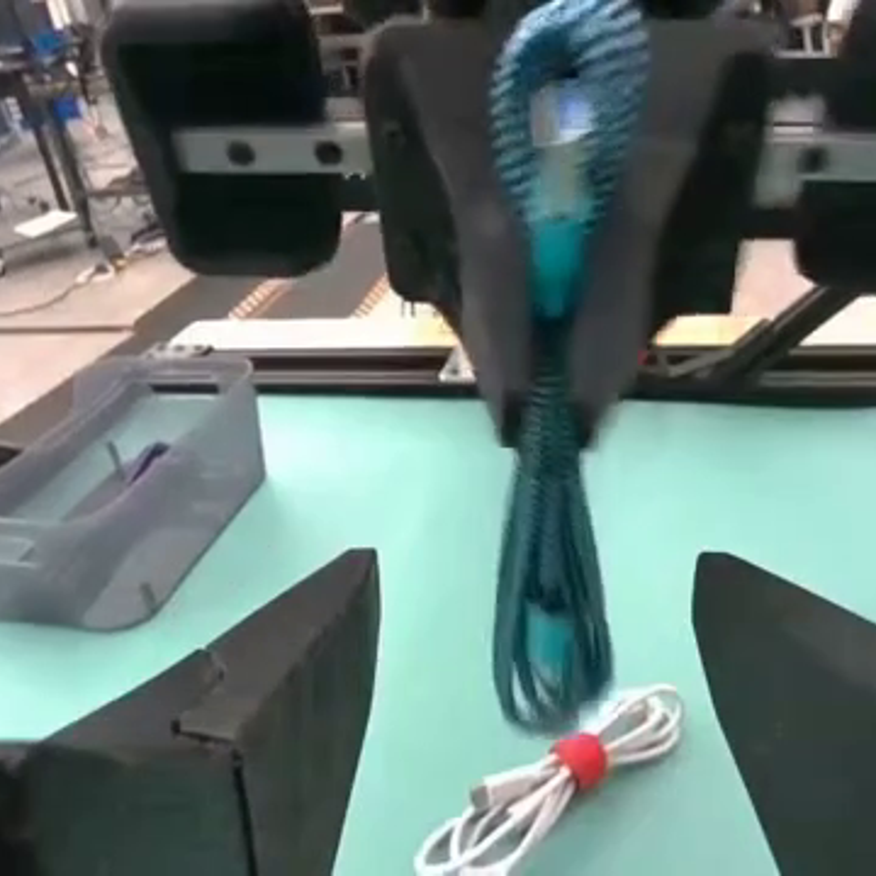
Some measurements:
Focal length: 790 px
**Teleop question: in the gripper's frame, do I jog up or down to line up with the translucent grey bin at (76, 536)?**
Down.

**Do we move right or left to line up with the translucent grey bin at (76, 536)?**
Left.

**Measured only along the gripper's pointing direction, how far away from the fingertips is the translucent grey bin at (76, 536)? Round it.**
About 30 cm.

